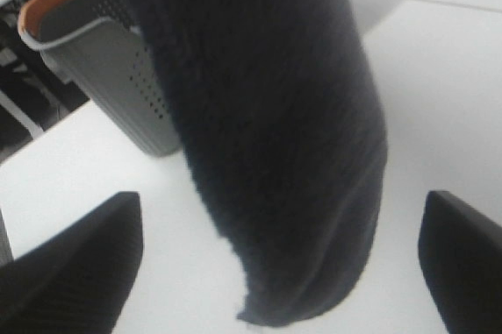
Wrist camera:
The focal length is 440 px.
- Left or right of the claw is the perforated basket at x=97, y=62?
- Confirmed: left.
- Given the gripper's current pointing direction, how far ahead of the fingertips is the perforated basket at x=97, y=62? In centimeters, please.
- About 32.8 cm.
